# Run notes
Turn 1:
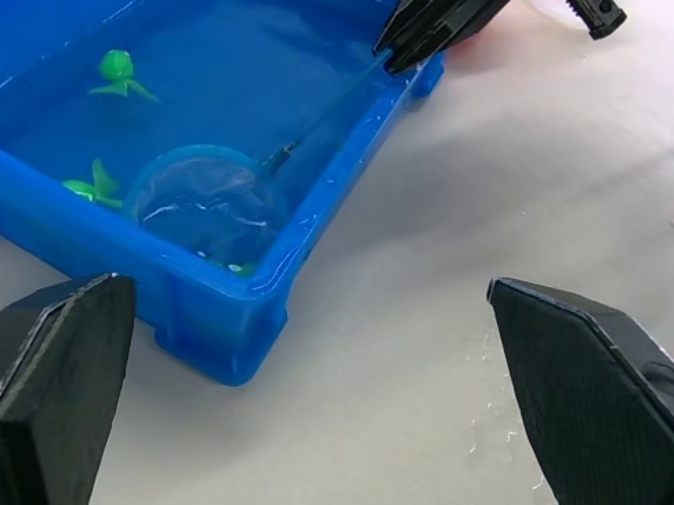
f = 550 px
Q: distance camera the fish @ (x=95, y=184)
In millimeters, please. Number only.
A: 245
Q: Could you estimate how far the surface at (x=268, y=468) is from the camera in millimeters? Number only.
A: 203
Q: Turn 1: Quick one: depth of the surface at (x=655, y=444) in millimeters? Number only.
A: 63
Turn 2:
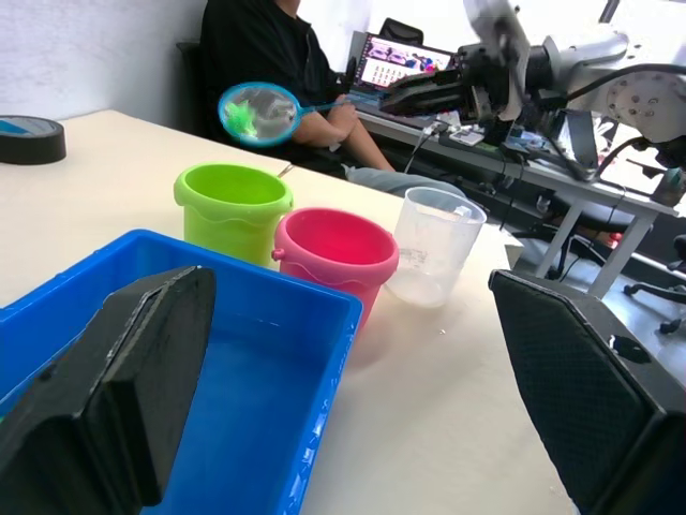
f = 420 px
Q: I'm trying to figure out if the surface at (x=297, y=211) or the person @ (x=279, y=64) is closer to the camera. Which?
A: surface at (x=297, y=211)
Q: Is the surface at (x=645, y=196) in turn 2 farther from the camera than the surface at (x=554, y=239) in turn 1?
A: Yes
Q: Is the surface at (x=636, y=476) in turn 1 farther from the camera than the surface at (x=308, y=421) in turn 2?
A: No
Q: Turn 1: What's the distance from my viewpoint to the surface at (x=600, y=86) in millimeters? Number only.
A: 406
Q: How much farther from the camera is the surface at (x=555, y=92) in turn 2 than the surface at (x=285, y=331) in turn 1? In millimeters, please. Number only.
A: 126
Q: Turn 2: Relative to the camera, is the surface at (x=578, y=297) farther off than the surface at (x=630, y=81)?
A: No
